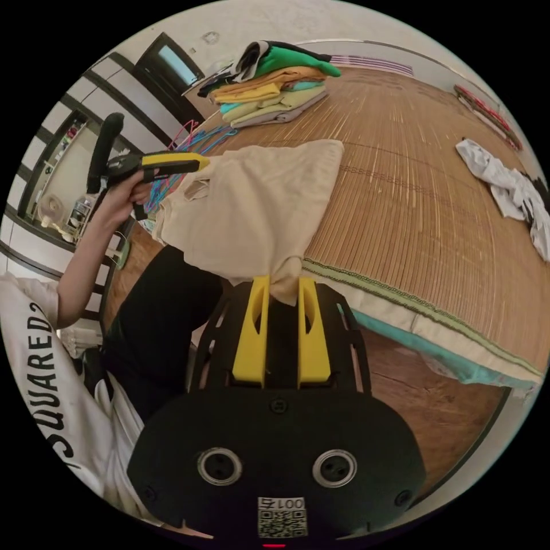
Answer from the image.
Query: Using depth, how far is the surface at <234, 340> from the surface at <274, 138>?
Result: About 52.9 cm.
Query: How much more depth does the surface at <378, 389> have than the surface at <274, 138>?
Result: That's about 25.2 cm.
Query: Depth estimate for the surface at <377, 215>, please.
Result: It's 20.8 cm away.
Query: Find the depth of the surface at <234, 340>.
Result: Looks like 7.2 cm.
